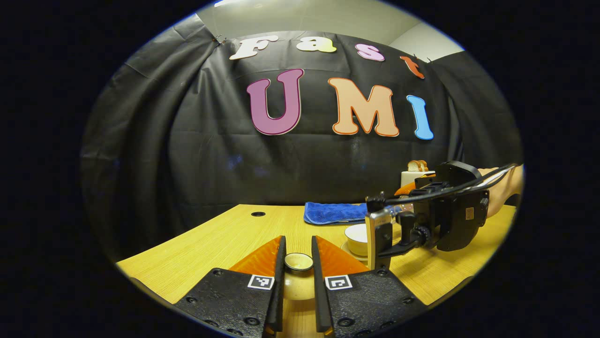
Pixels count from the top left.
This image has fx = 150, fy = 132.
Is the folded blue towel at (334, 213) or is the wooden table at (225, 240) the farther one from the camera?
The folded blue towel
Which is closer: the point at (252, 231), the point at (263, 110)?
The point at (252, 231)
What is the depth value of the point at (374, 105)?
~55.2 centimetres
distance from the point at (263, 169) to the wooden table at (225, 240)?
~40.3 centimetres
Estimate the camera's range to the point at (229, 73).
~57.6 centimetres
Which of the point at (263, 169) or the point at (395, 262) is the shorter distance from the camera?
The point at (395, 262)
